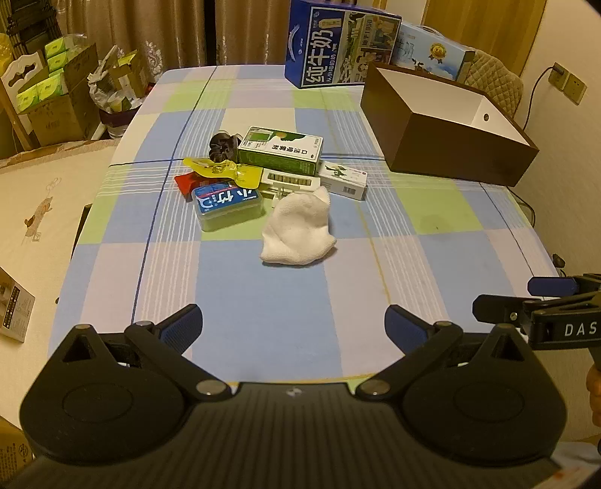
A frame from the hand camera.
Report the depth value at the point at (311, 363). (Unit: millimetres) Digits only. 258
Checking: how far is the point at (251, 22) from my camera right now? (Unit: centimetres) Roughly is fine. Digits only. 120
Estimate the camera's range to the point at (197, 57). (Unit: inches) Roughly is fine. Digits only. 51
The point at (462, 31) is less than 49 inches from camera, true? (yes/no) Yes
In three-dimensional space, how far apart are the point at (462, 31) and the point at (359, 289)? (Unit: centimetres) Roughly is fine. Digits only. 92
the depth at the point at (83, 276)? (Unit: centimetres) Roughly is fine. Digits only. 28
